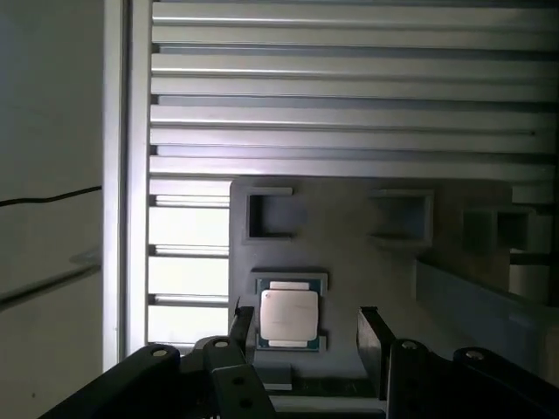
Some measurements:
Prompt: So how far is the cpu at 288,314 from pixel 48,166?
[A] 77.4 inches [B] 16.0 inches [C] 27.0 inches [D] 45.7 inches
Response: D

Prompt: Between pixel 508,90 and pixel 48,166, which is nearer the lens?
[A] pixel 48,166 [B] pixel 508,90
Response: B

Prompt: distance from camera to the cpu at 288,314?
[A] 9.9 inches [B] 6.7 inches
Response: A

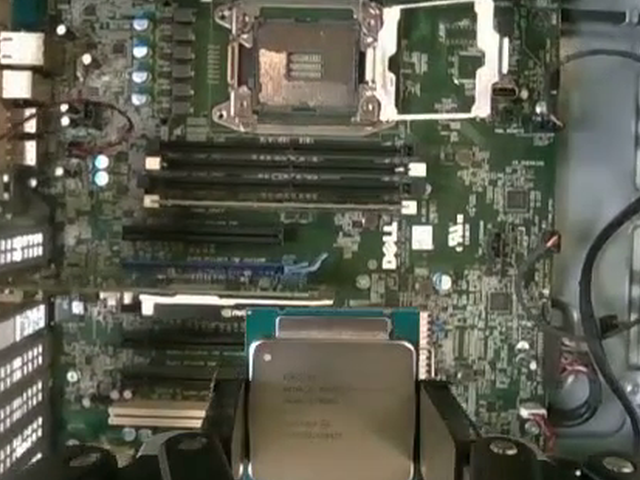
Prompt: So how far is the cpu at 330,414 from pixel 332,347?
Response: 0.7 inches

Prompt: Between the cpu at 330,414 and pixel 180,259, which is nearer the lens?
[A] the cpu at 330,414 [B] pixel 180,259
Response: A

Prompt: distance from camera to pixel 442,62?
[A] 28.9 inches [B] 6.4 inches [C] 13.6 inches [D] 3.0 inches
Response: C

